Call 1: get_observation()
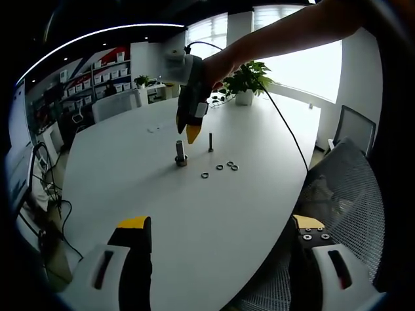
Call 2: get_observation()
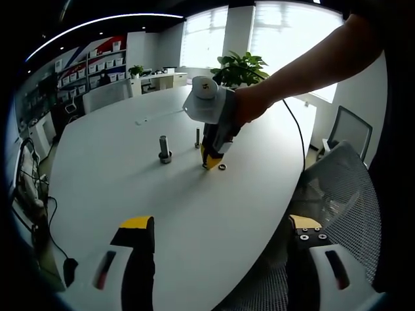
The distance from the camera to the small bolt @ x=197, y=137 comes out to 39.0 cm.
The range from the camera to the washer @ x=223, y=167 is 34.2 cm.
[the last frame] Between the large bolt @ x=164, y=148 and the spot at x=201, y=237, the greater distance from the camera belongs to the large bolt @ x=164, y=148.
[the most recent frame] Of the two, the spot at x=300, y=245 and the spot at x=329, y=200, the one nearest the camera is the spot at x=300, y=245.
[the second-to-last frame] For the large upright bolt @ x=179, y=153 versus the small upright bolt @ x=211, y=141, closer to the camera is the large upright bolt.
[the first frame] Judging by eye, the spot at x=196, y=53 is 330.4 cm from the camera.
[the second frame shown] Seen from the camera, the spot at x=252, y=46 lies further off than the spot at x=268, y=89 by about 187.6 cm.
